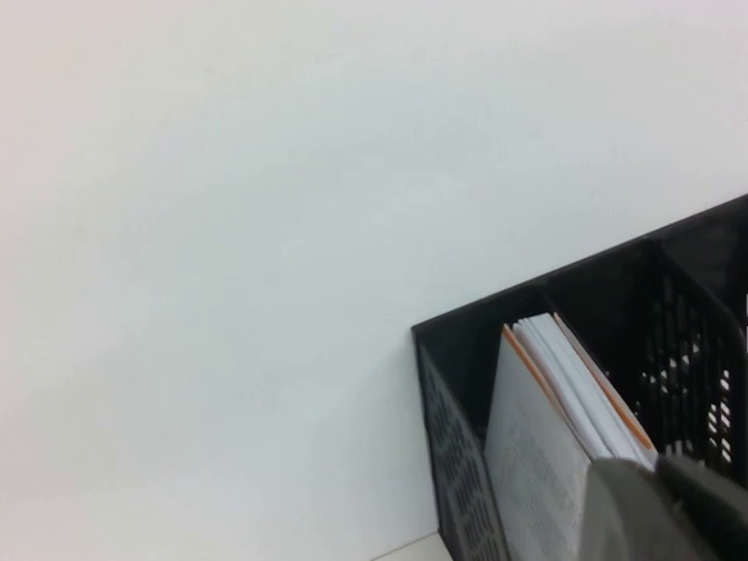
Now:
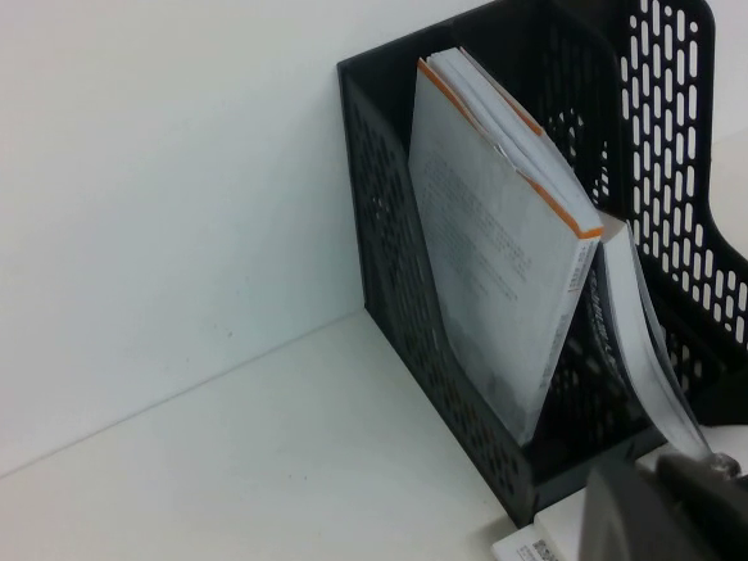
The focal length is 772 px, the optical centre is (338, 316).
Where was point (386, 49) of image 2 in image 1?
[470, 309]
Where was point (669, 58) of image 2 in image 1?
out of view
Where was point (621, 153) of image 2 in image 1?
[743, 427]
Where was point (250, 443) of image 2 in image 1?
out of view
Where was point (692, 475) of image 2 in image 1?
on the gripper
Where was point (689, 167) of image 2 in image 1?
out of view
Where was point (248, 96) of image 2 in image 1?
[313, 358]
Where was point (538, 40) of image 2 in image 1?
[646, 288]
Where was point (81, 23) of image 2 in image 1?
[134, 310]
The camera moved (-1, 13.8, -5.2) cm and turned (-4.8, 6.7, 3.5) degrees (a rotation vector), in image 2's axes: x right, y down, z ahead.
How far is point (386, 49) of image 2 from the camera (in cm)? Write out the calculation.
Match in image 1: (470, 309)
Lens distortion: small
Without the rotation = (470, 309) rotated by (4.8, -6.7, -3.5) degrees = (376, 239)
Shift in y = 239 - 49 = 190 px
Pixels from centre = 239 - 316 = -77 px
Depth = (focal length · move down - pixels from centre · move ahead) / shift = (772 · 13.8 - (-77) · (-5.2)) / 190 = (10653.6 - 400.4) / 190 = 10253.2 / 190 = 54.0 cm
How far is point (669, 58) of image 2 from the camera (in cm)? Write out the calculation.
Match in image 1: out of view, so can't triangulate
Depth ≈ 59.6 cm
